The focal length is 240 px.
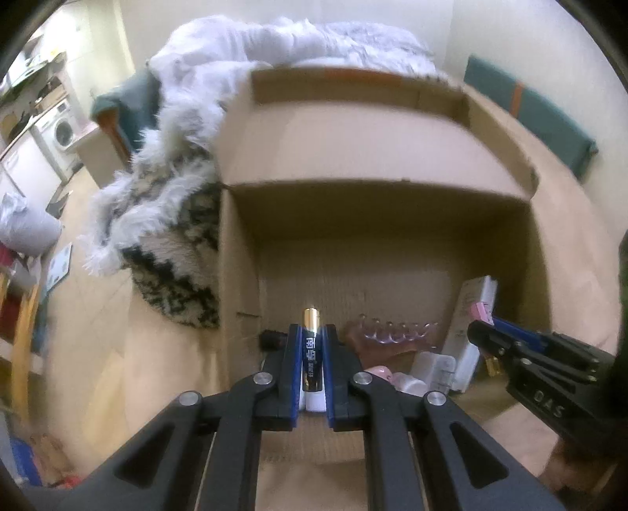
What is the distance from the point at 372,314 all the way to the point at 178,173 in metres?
0.25

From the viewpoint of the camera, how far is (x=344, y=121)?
0.21 meters

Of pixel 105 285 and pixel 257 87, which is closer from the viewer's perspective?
pixel 257 87

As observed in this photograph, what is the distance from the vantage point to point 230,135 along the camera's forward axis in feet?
0.53

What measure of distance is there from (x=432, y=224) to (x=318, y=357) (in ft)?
0.64

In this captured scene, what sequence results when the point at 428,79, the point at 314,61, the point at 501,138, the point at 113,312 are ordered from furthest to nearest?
1. the point at 113,312
2. the point at 314,61
3. the point at 428,79
4. the point at 501,138

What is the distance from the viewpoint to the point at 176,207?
20.7cm

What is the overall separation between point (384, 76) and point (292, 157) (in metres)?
0.20

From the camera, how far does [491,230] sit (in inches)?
9.10

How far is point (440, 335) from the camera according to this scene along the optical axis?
23.2cm

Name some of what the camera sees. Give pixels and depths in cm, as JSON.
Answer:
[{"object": "open cardboard box", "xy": [377, 220], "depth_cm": 22.0}, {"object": "battery", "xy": [311, 350], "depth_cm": 10.8}]

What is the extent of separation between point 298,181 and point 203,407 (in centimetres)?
13.8

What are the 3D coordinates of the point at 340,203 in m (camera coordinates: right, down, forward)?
(0.023, -0.049, 0.182)

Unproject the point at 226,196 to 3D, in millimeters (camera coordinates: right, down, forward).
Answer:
(-57, -47, 151)

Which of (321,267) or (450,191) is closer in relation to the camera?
(450,191)

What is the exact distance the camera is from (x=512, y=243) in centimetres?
19.8

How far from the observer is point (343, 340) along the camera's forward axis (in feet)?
0.76

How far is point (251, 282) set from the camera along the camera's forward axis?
0.21 meters
